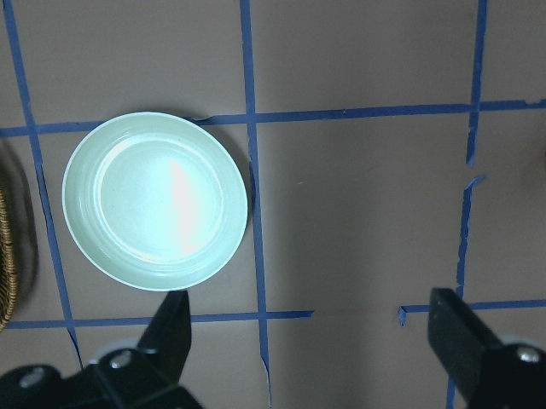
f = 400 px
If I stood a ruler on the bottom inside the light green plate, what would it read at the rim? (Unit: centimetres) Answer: Approx. 1.8 centimetres
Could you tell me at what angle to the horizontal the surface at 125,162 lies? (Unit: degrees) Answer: Approx. 4°
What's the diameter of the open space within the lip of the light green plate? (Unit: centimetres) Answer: Approx. 18.7 centimetres
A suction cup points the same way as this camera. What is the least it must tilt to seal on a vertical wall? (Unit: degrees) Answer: Approx. 75°
